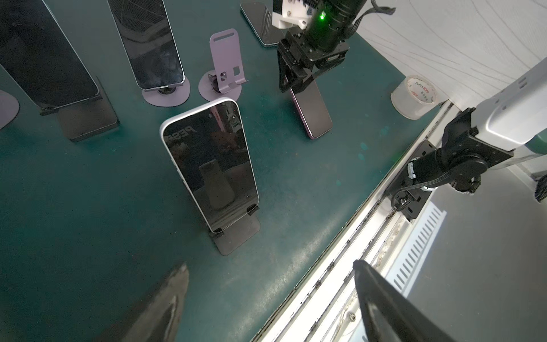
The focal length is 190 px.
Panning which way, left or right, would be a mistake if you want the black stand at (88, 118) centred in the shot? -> Right.
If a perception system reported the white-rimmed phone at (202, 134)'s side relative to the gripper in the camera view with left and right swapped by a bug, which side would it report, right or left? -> Right.
